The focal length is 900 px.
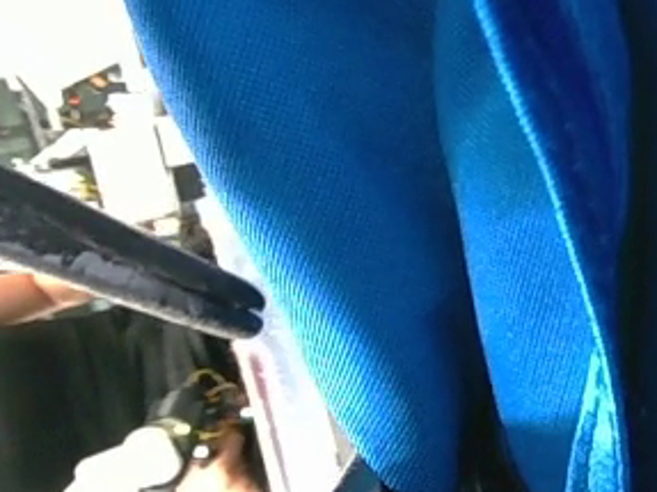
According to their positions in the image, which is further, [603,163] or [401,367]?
[401,367]

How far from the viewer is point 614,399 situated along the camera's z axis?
0.076 metres

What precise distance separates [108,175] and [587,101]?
937mm

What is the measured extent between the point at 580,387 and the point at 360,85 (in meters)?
0.043

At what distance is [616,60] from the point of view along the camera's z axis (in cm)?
7.5

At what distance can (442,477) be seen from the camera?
10.2cm

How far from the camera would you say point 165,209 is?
95.5 cm

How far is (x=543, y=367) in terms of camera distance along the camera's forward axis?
0.088 metres

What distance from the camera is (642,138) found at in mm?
82

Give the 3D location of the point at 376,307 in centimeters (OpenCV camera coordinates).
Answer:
(0.6, 0.7, 10.1)

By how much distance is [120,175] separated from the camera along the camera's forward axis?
3.189ft

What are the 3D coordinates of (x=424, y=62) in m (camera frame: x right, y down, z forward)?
(0.011, -0.021, 0.106)

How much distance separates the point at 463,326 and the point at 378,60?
0.032 meters

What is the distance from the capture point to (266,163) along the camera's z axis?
3.97 inches

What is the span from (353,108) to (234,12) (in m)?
0.016

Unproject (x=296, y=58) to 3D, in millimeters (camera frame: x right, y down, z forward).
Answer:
(-3, -21, 103)

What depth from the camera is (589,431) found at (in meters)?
0.083

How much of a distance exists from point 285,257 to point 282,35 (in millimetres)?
25

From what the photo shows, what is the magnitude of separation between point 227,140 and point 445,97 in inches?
0.95

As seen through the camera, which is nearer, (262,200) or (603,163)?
(603,163)
